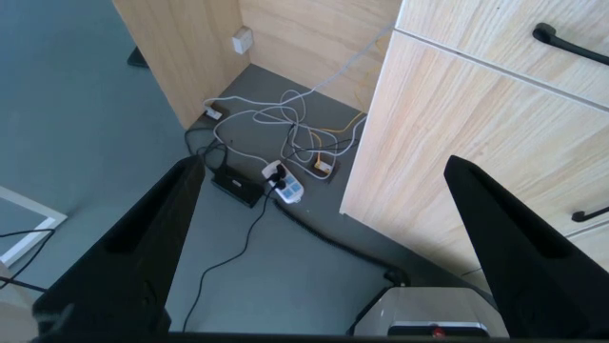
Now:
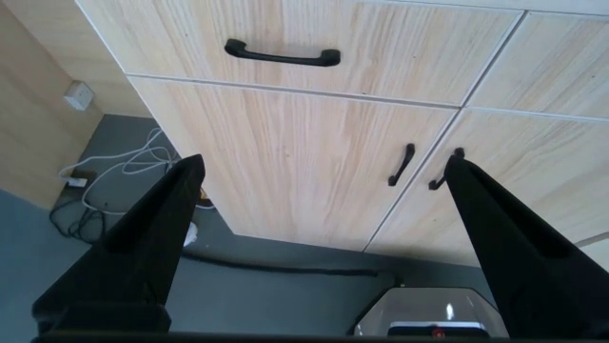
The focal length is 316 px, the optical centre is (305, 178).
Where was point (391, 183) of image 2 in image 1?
[576, 218]
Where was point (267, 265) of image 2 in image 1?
[359, 250]
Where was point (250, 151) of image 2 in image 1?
[445, 136]
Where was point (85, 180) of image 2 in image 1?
[220, 114]
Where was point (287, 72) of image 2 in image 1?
[574, 71]
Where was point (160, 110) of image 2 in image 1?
[394, 70]
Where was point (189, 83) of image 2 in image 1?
[452, 54]
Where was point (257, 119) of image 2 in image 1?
[487, 108]
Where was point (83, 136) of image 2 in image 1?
[230, 76]
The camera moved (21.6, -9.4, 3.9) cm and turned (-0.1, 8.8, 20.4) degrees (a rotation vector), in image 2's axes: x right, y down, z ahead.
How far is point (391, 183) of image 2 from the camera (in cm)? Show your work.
In image 1: (576, 218)
Lens distortion: small
Corrected for the turn = (576, 218) rotated by (0.1, -8.8, -20.4) degrees = (499, 135)
Shift in x = 499 - 391 = 108 px
Pixels from centre = 499 - 305 = 194 px
Depth = (focal length * move right - pixels from centre * move ahead) / shift = (316 * 21.6 - 194 * 3.9) / 108 = (6825.6 - 756.6) / 108 = 6069 / 108 = 56.2 cm
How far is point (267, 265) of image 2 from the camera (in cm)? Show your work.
In image 1: (359, 250)
Lens distortion: small
Corrected for the turn = (359, 250) rotated by (0.1, -8.8, -20.4) degrees = (332, 234)
Shift in x = 332 - 267 = 65 px
Pixels from centre = 332 - 305 = 27 px
Depth = (focal length * move right - pixels from centre * move ahead) / shift = (316 * 21.6 - 27 * 3.9) / 65 = (6825.6 - 105.3) / 65 = 6720.3 / 65 = 103.4 cm
